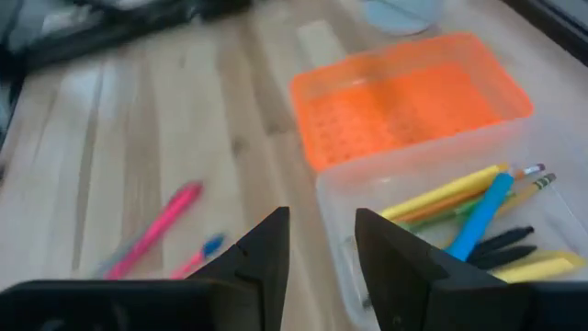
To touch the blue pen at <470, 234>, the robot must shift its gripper 0.125 m right, 0.074 m down and 0.102 m forward.
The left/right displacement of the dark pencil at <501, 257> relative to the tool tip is 0.151 m right.
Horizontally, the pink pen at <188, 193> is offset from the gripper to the left.
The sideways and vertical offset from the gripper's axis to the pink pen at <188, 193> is 0.125 m left and 0.082 m down.
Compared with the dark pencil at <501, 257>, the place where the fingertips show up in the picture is higher.
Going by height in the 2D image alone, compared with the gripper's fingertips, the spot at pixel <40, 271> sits lower.
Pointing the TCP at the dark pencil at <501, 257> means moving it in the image down.
